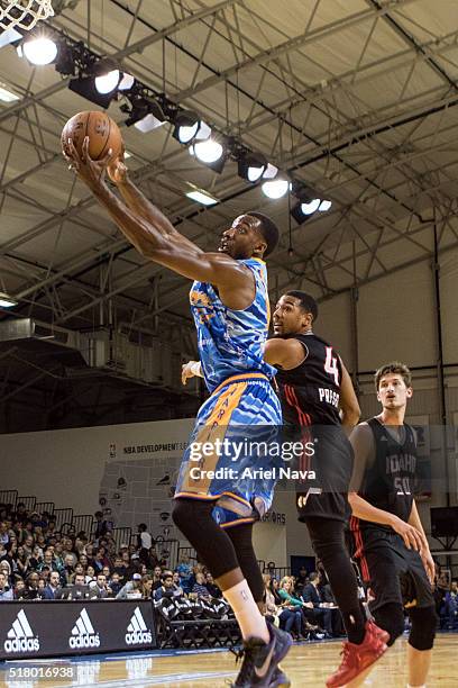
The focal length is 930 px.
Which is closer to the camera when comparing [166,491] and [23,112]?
[23,112]

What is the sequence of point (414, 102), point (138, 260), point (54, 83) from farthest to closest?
1. point (138, 260)
2. point (414, 102)
3. point (54, 83)

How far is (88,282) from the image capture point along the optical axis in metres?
23.9

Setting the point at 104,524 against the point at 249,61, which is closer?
the point at 249,61

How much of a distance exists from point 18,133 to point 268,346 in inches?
538

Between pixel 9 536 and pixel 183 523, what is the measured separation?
15431 mm

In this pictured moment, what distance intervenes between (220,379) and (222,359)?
0.27 ft

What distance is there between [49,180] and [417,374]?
12215 millimetres

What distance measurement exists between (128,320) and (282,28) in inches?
473

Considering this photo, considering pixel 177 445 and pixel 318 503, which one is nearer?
pixel 318 503

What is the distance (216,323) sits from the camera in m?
3.80

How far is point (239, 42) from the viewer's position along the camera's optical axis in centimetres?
1574

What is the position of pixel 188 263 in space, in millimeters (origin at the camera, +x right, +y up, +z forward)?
(-152, 297, 3430)

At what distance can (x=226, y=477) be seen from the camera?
3539mm

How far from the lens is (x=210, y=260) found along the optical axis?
3.54 m

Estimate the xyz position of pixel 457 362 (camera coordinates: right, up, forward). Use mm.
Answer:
(6230, -505, 25250)

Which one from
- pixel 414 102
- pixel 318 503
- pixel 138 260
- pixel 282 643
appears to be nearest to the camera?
pixel 282 643

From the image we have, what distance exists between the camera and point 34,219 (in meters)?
19.4

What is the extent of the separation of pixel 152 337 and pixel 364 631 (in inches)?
848

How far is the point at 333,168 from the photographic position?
2200 centimetres

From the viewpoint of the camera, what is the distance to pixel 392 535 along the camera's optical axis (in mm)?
4508

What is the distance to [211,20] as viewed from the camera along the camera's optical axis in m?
15.4

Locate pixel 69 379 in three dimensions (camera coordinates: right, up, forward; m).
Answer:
(-4.72, -1.04, 27.31)
